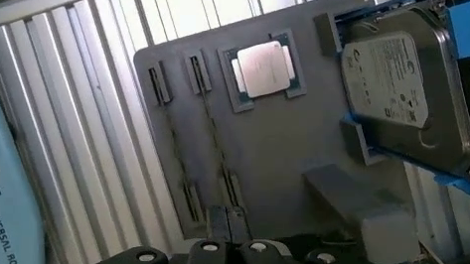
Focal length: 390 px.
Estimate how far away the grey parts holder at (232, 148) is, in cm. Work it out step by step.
Physical span ≈ 17.3 cm
Edges: (159, 156), (347, 107)
Apparent span = sqrt((347 - 159)^2 + (156 - 107)^2) = 194 px
Depth = focal length * physical span / apparent span = 390 * 17.3 / 194 = 34.8 cm
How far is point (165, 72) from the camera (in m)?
0.345
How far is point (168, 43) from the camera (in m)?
0.346
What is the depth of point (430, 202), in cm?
35.9
